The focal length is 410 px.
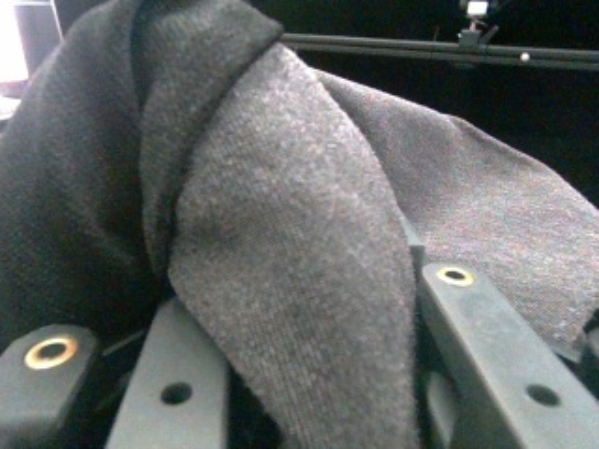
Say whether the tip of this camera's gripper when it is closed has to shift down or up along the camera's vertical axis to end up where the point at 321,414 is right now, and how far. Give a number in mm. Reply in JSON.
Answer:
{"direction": "down", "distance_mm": 24}

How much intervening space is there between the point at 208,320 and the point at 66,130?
4.3 centimetres

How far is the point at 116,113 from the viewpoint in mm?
71

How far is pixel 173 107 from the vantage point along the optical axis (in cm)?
6.7

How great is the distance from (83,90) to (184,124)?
0.072 ft

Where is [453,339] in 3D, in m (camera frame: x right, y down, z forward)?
(0.024, 0.018, 0.063)

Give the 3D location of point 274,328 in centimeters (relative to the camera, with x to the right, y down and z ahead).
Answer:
(-0.4, 1.6, 6.1)

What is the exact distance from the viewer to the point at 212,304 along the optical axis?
64 mm

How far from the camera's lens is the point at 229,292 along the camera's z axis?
0.064 meters

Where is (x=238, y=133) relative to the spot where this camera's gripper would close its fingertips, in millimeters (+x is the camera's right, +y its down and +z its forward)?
(-14, -17, -46)

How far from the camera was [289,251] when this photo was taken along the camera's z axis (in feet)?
0.206

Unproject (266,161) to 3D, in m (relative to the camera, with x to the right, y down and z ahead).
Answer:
(-0.005, -0.010, 0.066)

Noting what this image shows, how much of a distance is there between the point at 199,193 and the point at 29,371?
3.5 centimetres

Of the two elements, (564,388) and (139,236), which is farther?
(139,236)

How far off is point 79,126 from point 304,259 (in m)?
0.047

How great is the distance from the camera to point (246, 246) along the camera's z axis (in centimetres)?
6.5

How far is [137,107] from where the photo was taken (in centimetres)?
7.1

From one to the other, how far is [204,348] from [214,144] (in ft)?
0.106

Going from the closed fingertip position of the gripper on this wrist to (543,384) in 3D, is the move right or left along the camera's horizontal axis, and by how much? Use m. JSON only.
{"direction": "right", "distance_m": 0.028}

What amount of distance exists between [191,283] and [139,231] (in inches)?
0.71

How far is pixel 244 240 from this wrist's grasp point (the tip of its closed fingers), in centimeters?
4.9

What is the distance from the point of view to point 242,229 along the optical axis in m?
0.065

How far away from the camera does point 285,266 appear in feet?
0.205
